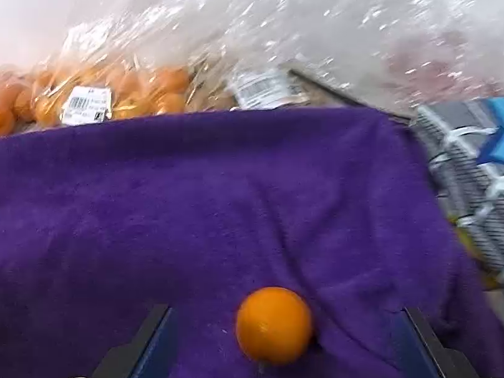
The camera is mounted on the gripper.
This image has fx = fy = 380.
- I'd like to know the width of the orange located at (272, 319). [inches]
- 1.2 inches
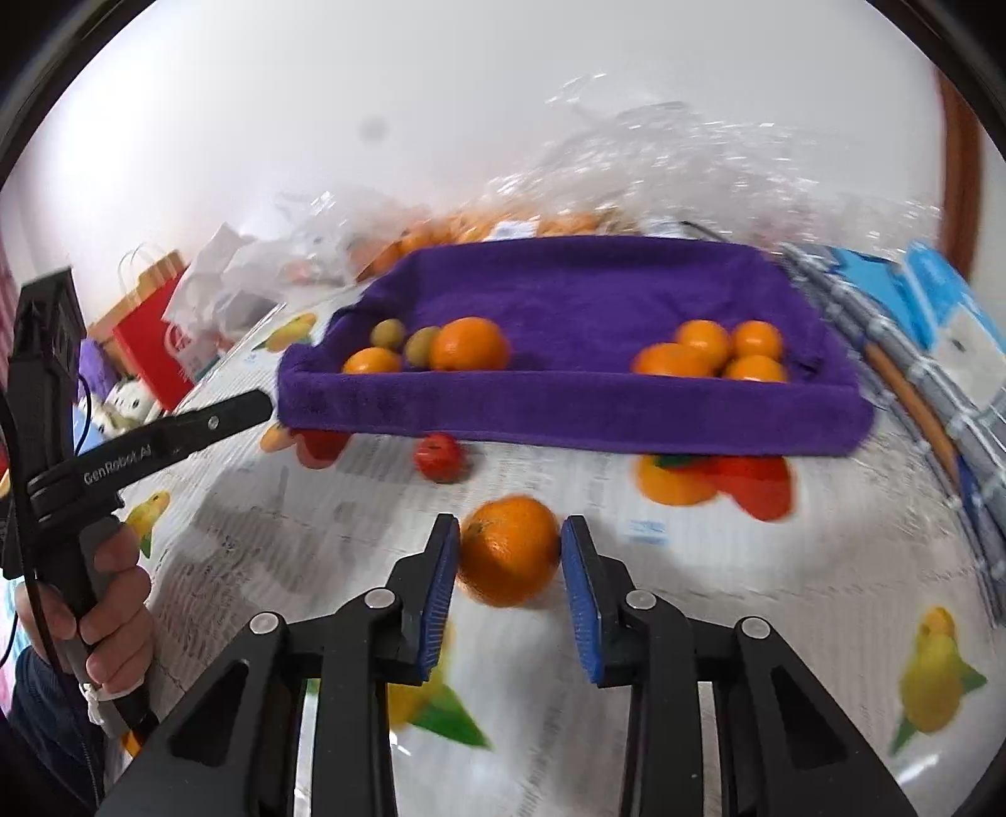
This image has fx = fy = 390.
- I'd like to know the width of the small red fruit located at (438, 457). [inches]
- 1.0 inches
